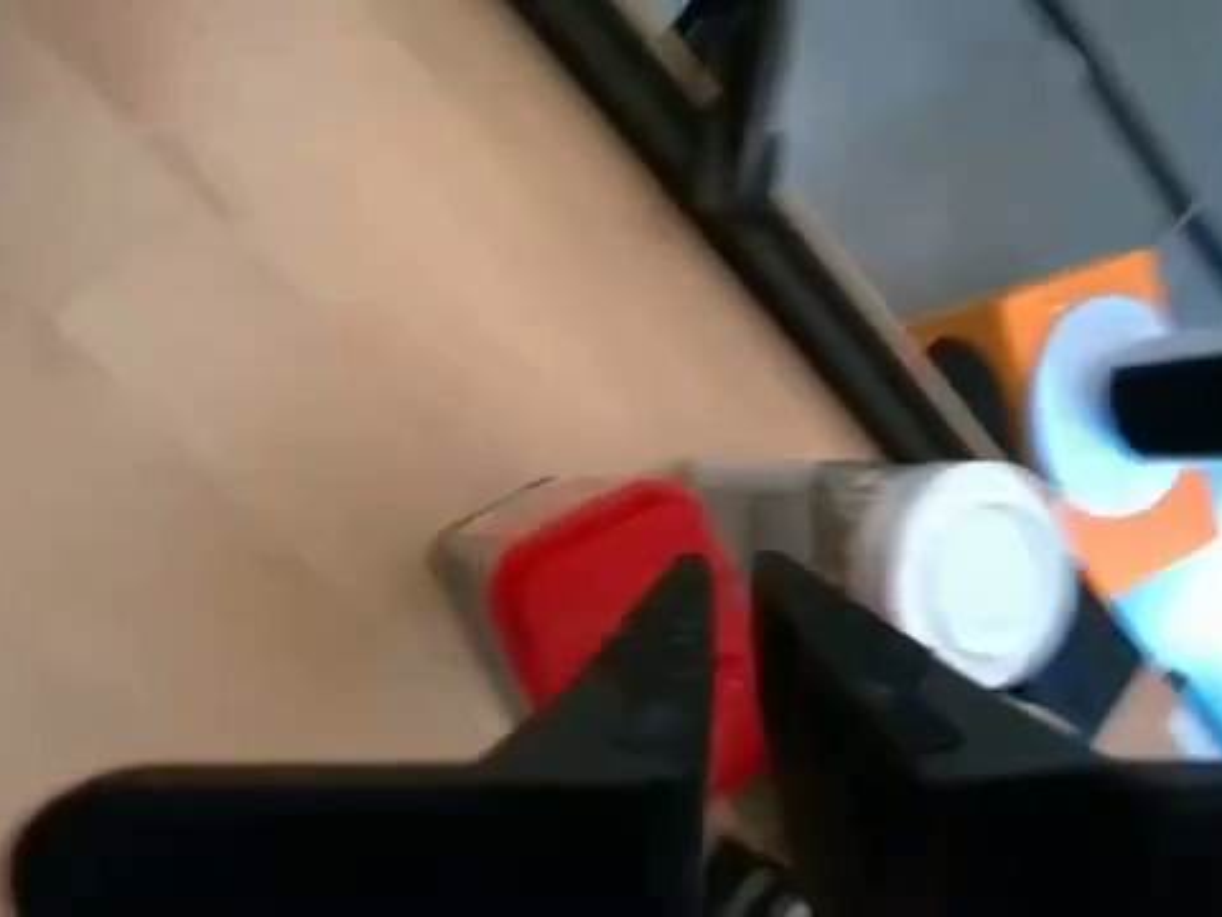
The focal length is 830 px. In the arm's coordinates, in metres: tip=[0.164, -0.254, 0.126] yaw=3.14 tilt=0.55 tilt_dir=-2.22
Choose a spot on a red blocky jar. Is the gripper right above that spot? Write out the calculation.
Red blocky jar: at (591, 592)
Going straight down, the gripper lands at: (596, 574)
Offset right in the image ~ -0.001 m
Offset up in the image ~ -0.003 m
Image right, in the arm's axes = (cos(yaw), sin(yaw)) = (cos(3.14), sin(3.14)) = (-1.000, 0.002)
Image up, in the arm's axes = (-sin(yaw), cos(yaw)) = (-0.002, -1.000)
Move = offset right * image right + offset up * image up = -0.001 * (-1.000, 0.002) + (-0.003) * (-0.002, -1.000) = (0.001, 0.003) m
Goal = tip + move = (0.164, -0.254) + (0.001, 0.003) = (0.165, -0.251) m
Length of the move = sqrt(0.001**2 + 0.003**2) = 0.003 m
Lined up (within 0.02 m)? 0.003 < 0.02, so yes
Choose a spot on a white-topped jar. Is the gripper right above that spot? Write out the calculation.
White-topped jar: at (978, 571)
Going straight down, the gripper lands at: (596, 574)
Offset right in the image ~ 0.069 m
Offset up in the image ~ 0.001 m
Image right, in the arm's axes = (cos(yaw), sin(yaw)) = (cos(3.14), sin(3.14)) = (-1.000, 0.002)
Image up, in the arm's axes = (-sin(yaw), cos(yaw)) = (-0.002, -1.000)
Move = offset right * image right + offset up * image up = 0.069 * (-1.000, 0.002) + 0.001 * (-0.002, -1.000) = (-0.069, -0.001) m
Goal = tip + move = (0.164, -0.254) + (-0.069, -0.001) = (0.095, -0.255) m
Length of the move = sqrt((-0.069)**2 + (-0.001)**2) = 0.069 m
Lined up (within 0.02 m)? 0.069 >= 0.02, so no
